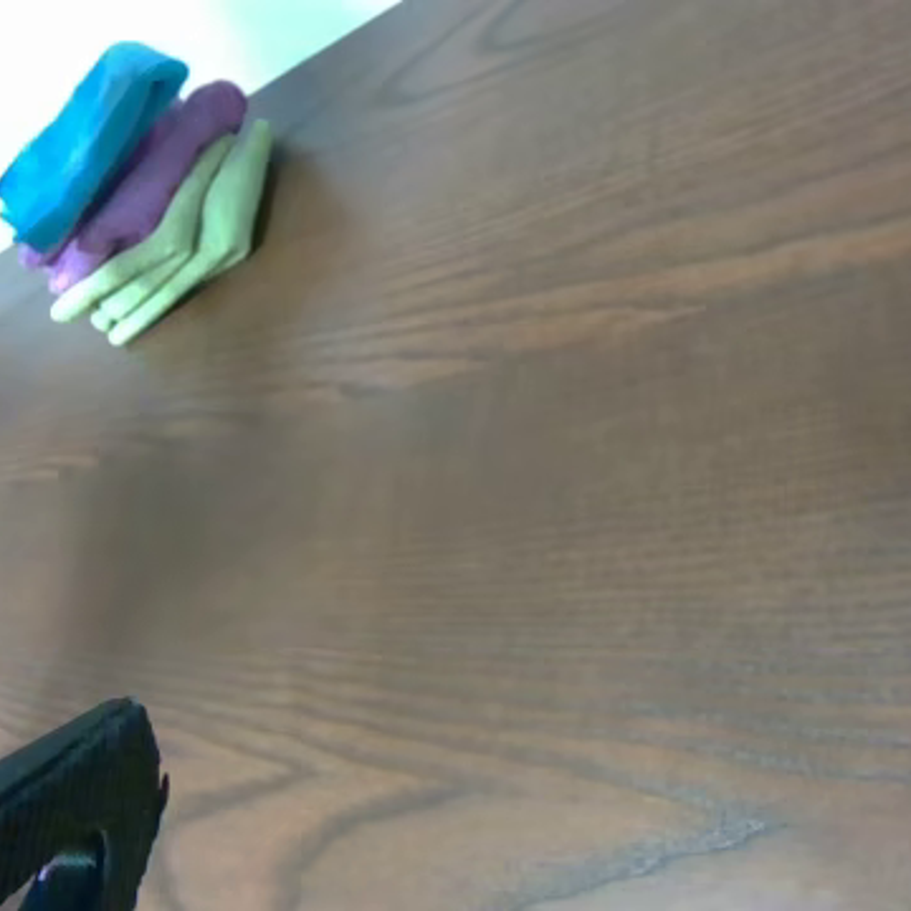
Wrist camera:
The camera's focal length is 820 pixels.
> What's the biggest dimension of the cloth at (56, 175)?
15.3cm
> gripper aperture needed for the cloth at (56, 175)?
5.0cm
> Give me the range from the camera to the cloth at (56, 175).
53.3cm
